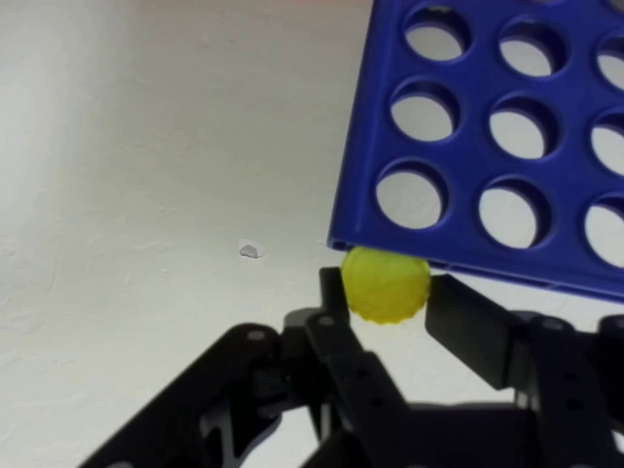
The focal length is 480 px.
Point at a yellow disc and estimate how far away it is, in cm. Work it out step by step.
Location: (384, 296)
Endpoints: (343, 280), (428, 296)
Span in pixels = sqrt((428 - 343)**2 + (296 - 280)**2) = 86 px
Actual span ~ 3.0 cm
Depth = focal length * actual span / span in pixels = 480 * 3.0 / 86 = 16.7 cm
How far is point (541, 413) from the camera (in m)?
0.083
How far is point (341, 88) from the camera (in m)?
0.374
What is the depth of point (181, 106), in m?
0.359
